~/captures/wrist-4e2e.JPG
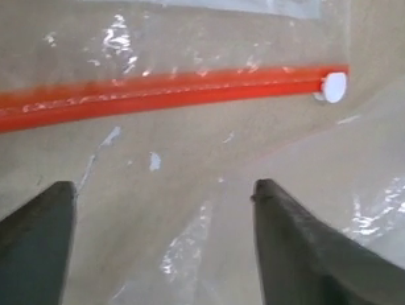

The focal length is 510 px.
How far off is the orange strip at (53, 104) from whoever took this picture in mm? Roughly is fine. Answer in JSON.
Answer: {"result_mm": 160}
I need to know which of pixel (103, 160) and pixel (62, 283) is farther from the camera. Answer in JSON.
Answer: {"result": "pixel (103, 160)"}
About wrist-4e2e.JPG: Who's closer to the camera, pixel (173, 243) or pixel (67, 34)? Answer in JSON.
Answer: {"result": "pixel (67, 34)"}
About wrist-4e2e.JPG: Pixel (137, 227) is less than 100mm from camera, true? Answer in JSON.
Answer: {"result": false}
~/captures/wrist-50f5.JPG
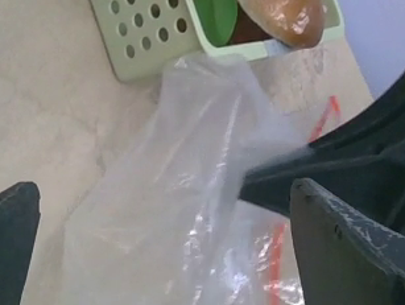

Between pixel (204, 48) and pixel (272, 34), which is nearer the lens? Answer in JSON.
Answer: {"result": "pixel (204, 48)"}
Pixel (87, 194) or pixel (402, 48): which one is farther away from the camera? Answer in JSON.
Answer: {"result": "pixel (402, 48)"}
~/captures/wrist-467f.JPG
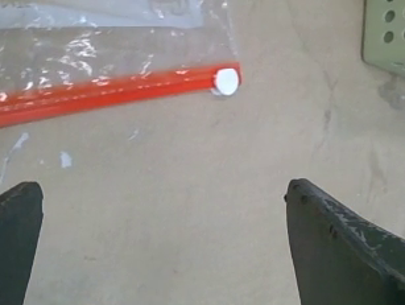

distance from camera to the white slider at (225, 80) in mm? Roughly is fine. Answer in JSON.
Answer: {"result_mm": 276}
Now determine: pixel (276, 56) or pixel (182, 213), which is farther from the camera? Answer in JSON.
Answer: {"result": "pixel (276, 56)"}
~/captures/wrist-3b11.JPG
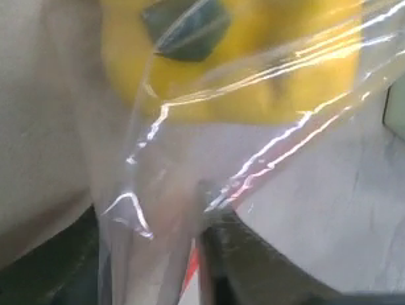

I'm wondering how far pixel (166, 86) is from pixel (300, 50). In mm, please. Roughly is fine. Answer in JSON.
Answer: {"result_mm": 32}
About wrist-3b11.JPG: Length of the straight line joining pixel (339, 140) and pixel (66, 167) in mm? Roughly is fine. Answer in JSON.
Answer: {"result_mm": 220}
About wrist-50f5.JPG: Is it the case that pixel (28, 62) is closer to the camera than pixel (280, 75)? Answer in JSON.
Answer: {"result": true}
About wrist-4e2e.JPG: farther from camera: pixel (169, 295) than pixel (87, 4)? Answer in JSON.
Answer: {"result": true}
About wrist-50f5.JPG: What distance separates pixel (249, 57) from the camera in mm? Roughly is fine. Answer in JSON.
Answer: {"result_mm": 311}
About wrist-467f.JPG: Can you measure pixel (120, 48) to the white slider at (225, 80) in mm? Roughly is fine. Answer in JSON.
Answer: {"result_mm": 63}
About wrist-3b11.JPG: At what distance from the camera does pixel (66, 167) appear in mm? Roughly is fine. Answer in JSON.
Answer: {"result_mm": 146}
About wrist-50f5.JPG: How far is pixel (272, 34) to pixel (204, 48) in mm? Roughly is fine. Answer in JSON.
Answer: {"result_mm": 77}
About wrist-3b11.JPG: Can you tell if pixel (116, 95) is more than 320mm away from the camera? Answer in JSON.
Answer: {"result": false}
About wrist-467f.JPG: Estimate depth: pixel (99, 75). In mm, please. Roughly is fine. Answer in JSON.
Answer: {"result_mm": 235}
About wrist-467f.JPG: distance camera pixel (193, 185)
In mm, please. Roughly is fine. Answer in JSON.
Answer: {"result_mm": 275}
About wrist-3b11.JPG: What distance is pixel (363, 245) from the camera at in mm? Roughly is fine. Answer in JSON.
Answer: {"result_mm": 407}
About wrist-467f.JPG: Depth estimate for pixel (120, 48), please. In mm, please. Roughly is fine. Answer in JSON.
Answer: {"result_mm": 242}
